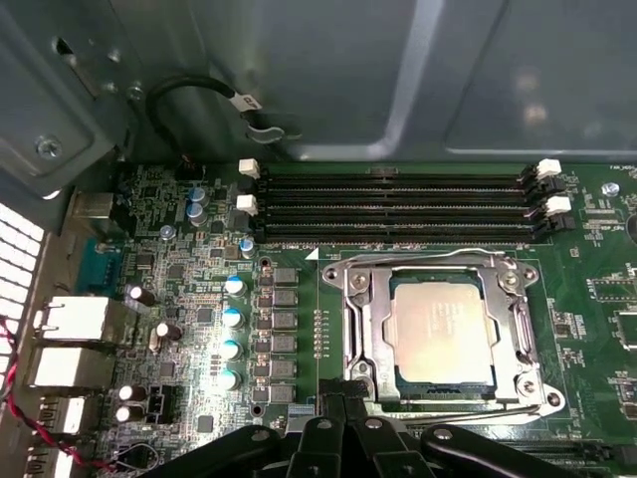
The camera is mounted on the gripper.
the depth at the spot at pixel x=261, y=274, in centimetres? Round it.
19 cm

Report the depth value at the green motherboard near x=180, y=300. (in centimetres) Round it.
18 cm

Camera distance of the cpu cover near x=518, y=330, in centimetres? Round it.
17 cm

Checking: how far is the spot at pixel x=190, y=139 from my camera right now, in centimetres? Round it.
19 cm

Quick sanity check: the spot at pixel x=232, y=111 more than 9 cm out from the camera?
yes

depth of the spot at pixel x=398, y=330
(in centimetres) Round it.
17 cm

